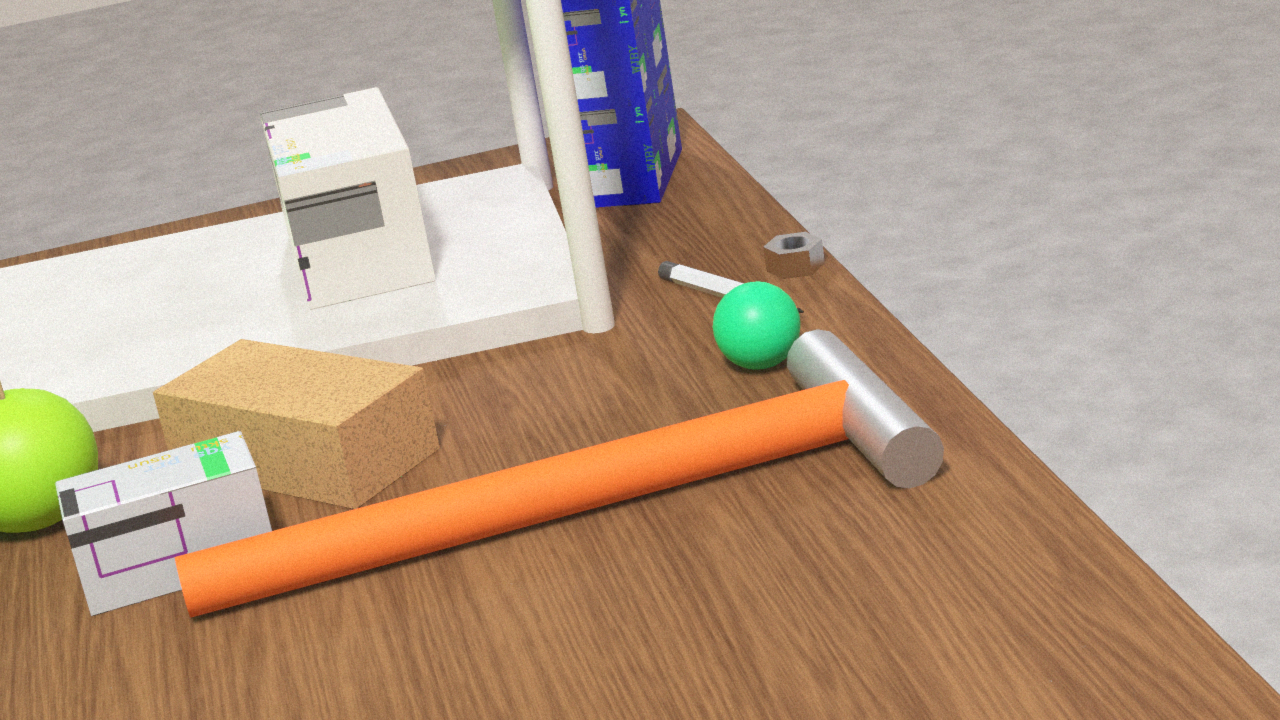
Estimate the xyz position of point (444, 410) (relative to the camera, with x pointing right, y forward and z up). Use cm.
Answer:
(-9.0, 98.5, -2.3)

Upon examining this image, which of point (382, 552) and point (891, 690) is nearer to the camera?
point (891, 690)

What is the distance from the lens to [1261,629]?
2167 millimetres

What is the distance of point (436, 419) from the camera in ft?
3.207

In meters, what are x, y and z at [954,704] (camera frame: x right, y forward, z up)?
(0.105, 0.714, -0.115)

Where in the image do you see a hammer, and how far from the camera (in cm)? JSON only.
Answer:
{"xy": [582, 481], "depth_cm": 86.0}

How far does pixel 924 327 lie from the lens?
2.950 m

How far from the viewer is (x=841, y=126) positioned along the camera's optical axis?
376.9 centimetres

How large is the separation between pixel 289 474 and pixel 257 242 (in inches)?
11.45

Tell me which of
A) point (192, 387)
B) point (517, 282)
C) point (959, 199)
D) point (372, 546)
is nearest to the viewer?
point (372, 546)

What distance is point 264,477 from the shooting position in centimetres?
93.2

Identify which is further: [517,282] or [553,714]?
[517,282]

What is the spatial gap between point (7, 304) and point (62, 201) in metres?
2.999

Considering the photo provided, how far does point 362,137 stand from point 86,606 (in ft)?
1.037

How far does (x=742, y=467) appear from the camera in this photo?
882 mm

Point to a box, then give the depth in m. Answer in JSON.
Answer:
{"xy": [306, 417], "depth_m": 0.901}

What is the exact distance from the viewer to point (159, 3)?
5408mm

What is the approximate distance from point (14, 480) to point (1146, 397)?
197.7 cm

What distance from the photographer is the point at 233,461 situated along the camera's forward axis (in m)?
0.862
